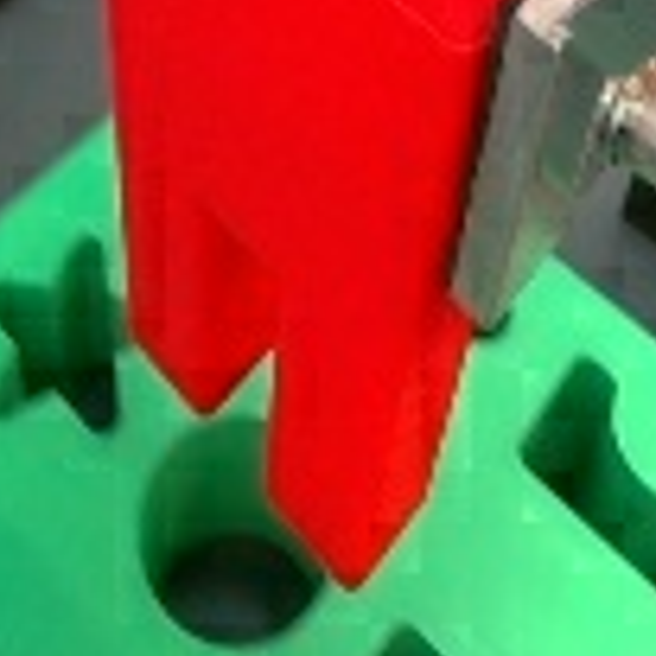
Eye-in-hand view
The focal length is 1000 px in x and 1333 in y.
From the viewpoint of this photo, the point at 519,601 is 0.259 metres away.
Along the camera's viewing axis, the point at 328,601 is 0.254 metres out.
The estimated distance from the point at 328,398 to the point at 47,474 is 0.130 metres.
The point at 328,398 lies at roughly 0.160 metres from the camera.
Of the point at 117,601 and the point at 308,538, the one with the larger depth is the point at 117,601.
The straight-line distance between the point at 519,601 and the point at 308,538 is 0.090 metres.
